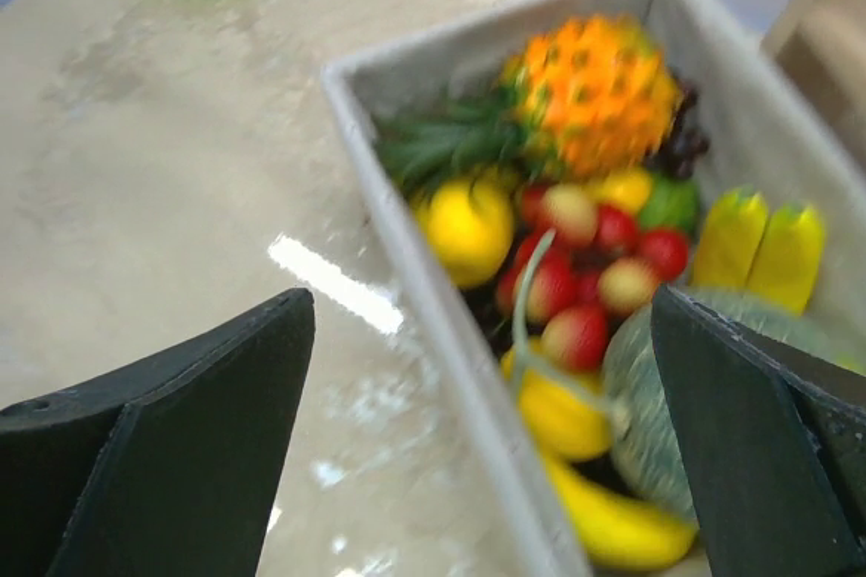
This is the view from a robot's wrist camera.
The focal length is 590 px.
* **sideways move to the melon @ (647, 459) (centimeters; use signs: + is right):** +7.6
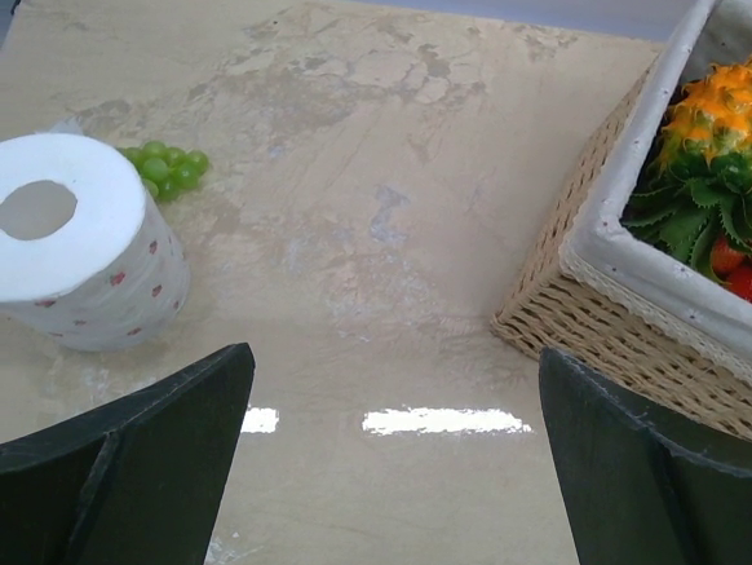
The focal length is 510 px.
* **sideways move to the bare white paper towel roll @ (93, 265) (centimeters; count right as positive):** -17.0
